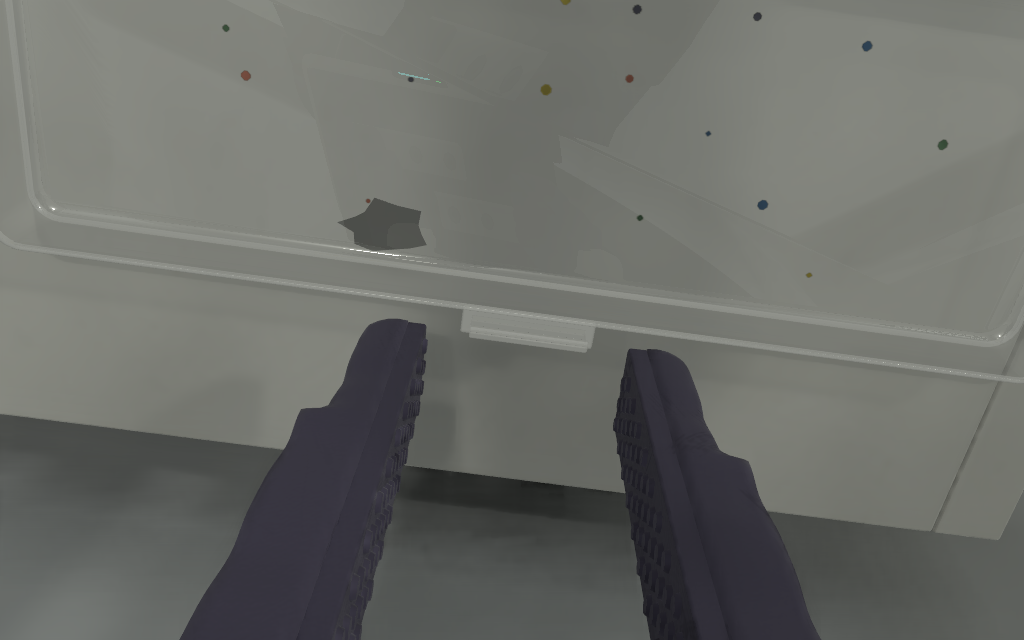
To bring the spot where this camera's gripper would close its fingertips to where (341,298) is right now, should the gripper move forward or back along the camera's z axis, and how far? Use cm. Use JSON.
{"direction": "forward", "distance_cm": 3.5}

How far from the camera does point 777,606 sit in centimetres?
9.9

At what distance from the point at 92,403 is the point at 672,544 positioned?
16.2 cm

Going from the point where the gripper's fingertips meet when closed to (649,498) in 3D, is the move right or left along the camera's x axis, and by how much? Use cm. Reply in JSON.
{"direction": "right", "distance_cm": 1.8}

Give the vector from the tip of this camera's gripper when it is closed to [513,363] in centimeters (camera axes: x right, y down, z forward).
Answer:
(-0.2, 0.0, 4.1)

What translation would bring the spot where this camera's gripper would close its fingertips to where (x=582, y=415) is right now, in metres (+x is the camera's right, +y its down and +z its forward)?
(0.015, 0.013, 0.047)

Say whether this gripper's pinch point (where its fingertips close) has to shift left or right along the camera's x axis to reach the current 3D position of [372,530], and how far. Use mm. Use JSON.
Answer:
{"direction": "left", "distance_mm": 19}

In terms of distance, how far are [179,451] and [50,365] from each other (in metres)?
0.07

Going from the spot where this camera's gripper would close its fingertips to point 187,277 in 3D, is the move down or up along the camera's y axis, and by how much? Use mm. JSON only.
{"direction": "up", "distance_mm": 20}

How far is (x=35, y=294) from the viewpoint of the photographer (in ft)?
0.67

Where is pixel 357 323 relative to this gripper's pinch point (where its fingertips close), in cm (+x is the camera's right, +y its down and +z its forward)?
(-3.8, -1.0, 3.7)

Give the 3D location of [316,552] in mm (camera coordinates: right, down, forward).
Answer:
(-22, 26, 98)

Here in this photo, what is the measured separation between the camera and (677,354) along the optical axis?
0.21 meters

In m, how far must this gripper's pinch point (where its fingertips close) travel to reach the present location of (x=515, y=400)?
0.05

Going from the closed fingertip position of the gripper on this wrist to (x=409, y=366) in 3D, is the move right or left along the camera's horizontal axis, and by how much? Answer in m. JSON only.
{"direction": "left", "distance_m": 0.019}

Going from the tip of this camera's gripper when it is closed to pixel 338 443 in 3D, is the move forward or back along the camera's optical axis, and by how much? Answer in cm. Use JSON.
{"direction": "back", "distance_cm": 4.8}

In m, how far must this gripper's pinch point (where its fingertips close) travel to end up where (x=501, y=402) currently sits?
0.05

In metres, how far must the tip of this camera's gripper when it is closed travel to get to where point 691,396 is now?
0.03

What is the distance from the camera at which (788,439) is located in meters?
0.22

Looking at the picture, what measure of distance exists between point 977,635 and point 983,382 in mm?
91
